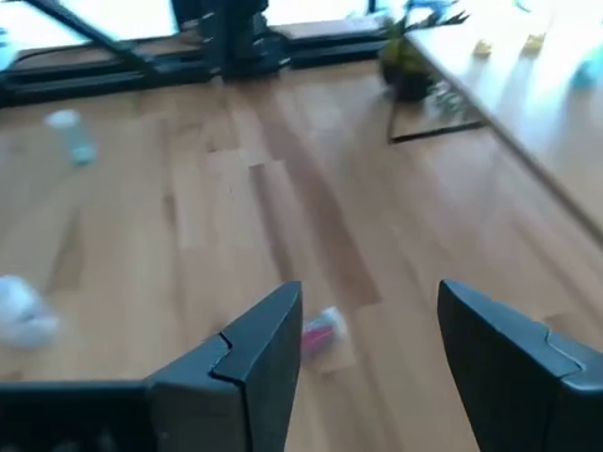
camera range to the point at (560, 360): 2.4 in
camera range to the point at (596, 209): 10.0 in
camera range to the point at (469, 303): 3.4 in
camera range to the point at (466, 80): 14.3 in
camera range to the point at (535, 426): 2.4 in
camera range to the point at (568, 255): 16.0 in
